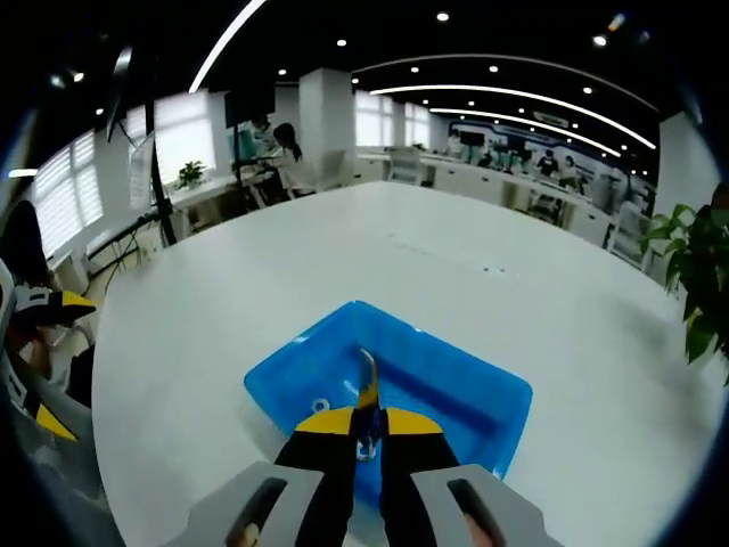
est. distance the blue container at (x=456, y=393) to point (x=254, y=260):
15.0in
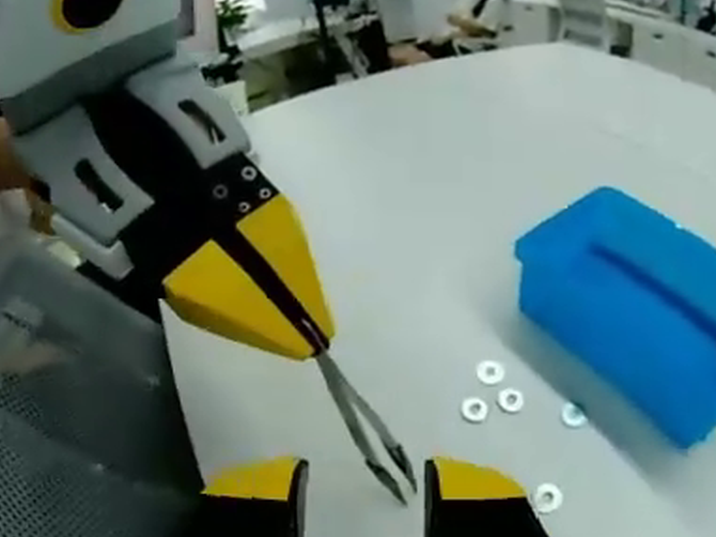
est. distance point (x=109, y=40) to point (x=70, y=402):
7.6in
